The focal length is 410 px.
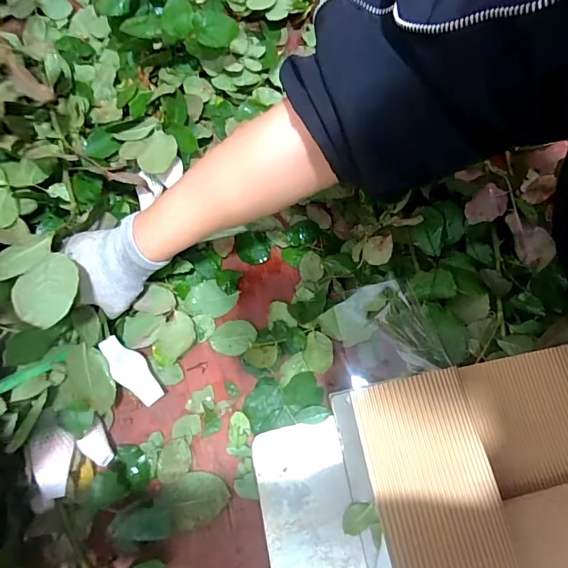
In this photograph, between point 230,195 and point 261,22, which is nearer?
point 230,195

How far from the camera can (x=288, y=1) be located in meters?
0.60

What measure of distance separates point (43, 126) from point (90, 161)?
152mm

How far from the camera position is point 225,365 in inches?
18.57

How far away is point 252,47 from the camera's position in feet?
1.90

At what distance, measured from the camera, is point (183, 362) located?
0.48 meters

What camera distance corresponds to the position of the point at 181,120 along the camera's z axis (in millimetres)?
538

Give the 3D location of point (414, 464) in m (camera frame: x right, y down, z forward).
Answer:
(0.085, 0.116, 0.257)

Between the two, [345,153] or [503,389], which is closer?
[345,153]

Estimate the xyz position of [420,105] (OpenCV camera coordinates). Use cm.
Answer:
(8.4, -10.9, 23.8)

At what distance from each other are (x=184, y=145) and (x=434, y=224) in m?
0.31

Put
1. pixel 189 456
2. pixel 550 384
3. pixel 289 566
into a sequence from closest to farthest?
pixel 550 384, pixel 289 566, pixel 189 456

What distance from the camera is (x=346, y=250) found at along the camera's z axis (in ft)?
1.60

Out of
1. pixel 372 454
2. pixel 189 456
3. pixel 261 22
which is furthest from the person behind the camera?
pixel 261 22

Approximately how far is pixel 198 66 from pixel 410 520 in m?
0.58

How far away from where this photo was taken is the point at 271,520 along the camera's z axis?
40.6 cm

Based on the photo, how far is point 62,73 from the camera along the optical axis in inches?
23.15

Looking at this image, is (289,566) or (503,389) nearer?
(503,389)

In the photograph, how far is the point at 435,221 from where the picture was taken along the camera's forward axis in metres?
0.38

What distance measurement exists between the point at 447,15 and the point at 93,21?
2.013 feet

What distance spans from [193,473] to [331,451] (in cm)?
14.5

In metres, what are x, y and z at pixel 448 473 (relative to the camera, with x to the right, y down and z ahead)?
(0.107, 0.122, 0.256)

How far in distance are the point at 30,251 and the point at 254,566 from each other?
372mm
